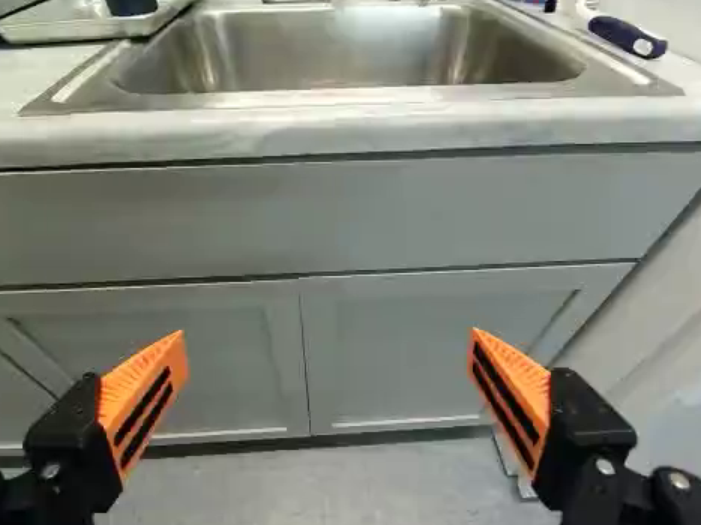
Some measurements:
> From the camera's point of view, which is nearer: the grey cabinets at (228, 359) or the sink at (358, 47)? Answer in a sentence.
From the camera's viewpoint, the closer of the grey cabinets at (228, 359) and the sink at (358, 47) is the grey cabinets.
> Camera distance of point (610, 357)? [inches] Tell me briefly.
Point (610, 357) is at a depth of 23.4 inches.
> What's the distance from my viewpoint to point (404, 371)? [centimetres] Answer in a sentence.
The estimated depth of point (404, 371) from the camera is 68.5 centimetres.
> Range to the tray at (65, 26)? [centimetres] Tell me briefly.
The tray at (65, 26) is at a depth of 44.7 centimetres.
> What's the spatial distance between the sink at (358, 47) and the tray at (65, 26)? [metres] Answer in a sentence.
From the sink at (358, 47) to the tray at (65, 26) it is 0.474 metres.
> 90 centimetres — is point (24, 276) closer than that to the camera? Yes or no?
yes
